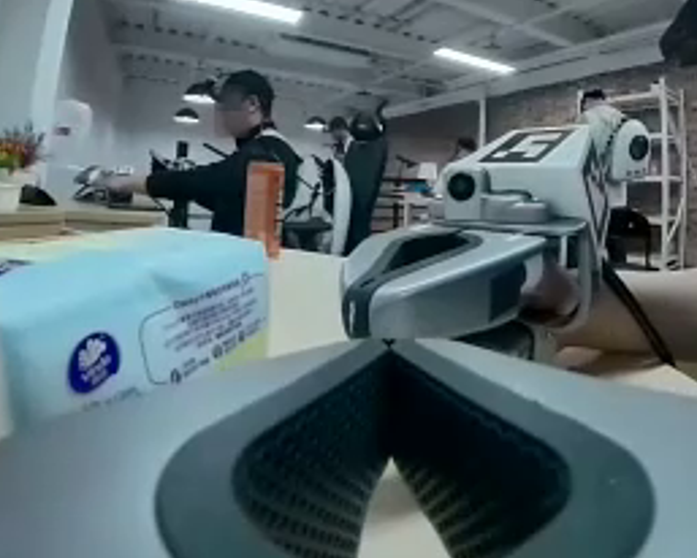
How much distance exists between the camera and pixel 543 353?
0.224 m

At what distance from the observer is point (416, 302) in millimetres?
155

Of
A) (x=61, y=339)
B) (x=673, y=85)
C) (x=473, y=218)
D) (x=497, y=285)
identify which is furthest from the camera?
(x=673, y=85)

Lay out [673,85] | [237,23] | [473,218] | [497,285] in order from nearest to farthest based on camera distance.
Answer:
[497,285]
[473,218]
[673,85]
[237,23]

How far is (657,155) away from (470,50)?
2.318 m

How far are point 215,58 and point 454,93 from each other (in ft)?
10.054

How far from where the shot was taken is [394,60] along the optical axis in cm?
438.9

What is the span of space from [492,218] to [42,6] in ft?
8.681

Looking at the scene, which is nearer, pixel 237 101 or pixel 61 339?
pixel 61 339

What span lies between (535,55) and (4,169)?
16.081 ft

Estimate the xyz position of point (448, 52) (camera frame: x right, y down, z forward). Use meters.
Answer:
(1.070, -2.356, 3.770)

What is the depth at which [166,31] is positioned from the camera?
4182 millimetres

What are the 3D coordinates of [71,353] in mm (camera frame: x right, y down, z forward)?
(-68, 22, 96)

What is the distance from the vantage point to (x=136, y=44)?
13.588 feet

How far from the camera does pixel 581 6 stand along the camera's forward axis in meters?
2.886

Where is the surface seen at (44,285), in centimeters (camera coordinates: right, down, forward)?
(-8.2, 0.6, 10.1)

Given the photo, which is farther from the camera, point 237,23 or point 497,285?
point 237,23

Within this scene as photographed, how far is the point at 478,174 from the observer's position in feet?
0.716

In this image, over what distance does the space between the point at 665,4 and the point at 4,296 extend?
477.9 centimetres

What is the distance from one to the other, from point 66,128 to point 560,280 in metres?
3.105

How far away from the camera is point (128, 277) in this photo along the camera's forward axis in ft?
0.392

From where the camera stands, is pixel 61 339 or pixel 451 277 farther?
pixel 451 277

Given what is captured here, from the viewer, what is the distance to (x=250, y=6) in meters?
2.843
